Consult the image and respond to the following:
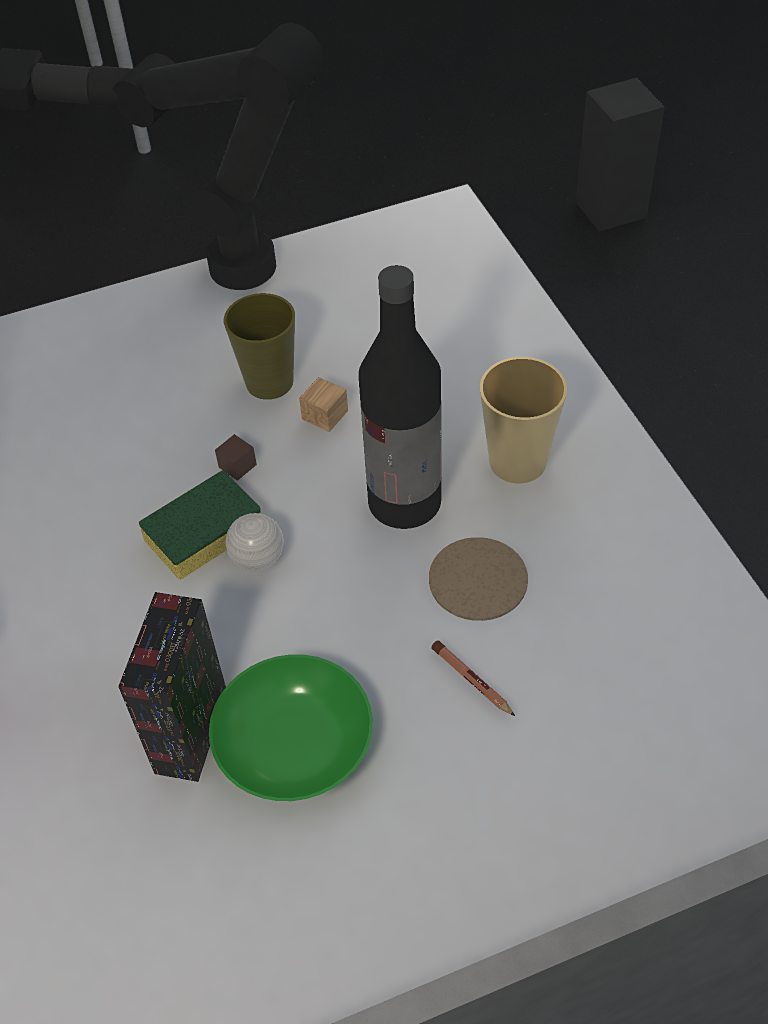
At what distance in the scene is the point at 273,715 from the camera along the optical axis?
3.658 feet

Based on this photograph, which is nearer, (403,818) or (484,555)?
(403,818)

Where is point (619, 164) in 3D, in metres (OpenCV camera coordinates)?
(0.451, -0.666, 2.347)

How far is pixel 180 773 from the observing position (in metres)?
1.074

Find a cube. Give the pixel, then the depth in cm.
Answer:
[323, 404], 130.7 cm

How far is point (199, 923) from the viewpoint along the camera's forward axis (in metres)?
1.004

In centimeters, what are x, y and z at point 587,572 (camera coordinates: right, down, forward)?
(20.0, 5.9, 120.4)

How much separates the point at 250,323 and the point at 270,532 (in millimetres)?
280

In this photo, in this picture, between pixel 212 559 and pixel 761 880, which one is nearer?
pixel 761 880

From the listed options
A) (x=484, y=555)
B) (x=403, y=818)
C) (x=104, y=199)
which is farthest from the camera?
(x=104, y=199)

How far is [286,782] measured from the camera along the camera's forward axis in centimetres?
107.2

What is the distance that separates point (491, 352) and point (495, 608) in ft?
1.155

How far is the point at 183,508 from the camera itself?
4.046 feet

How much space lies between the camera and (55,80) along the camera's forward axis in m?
1.507

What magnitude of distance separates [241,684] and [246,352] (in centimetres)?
37.6

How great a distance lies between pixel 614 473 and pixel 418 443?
249 mm

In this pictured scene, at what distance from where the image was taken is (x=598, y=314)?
2.321 m

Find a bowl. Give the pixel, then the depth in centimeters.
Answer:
[290, 727], 110.7 centimeters

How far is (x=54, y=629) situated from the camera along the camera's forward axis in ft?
3.893
